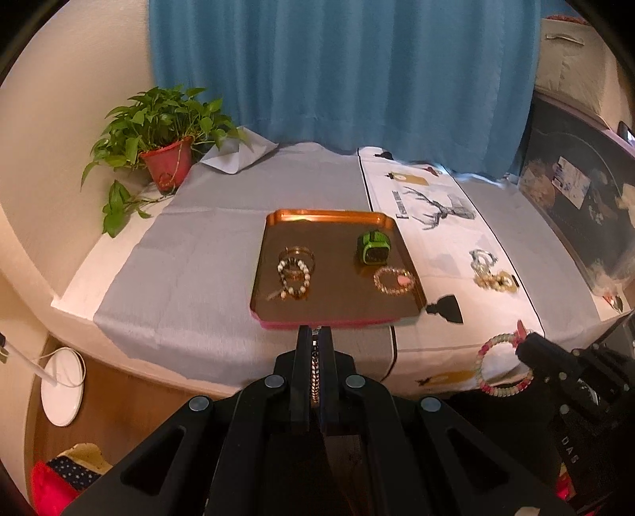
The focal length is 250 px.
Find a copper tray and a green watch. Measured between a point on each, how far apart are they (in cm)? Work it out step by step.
Copper tray: at (342, 296), depth ~ 35.6 cm
Green watch: at (373, 244), depth ~ 37.8 cm
Gap across the image ~ 9.5 cm
Depth gap = 37.8 - 35.6 = 2.2 cm
Straight-line distance = sqrt(gap across the image**2 + depth gap**2) = sqrt(9.5**2 + 2.2**2) = 9.8 cm
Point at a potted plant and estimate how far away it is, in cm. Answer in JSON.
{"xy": [155, 133], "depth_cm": 44.2}
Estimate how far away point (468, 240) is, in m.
0.460
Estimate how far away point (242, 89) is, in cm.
54.8
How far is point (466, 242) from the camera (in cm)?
45.5
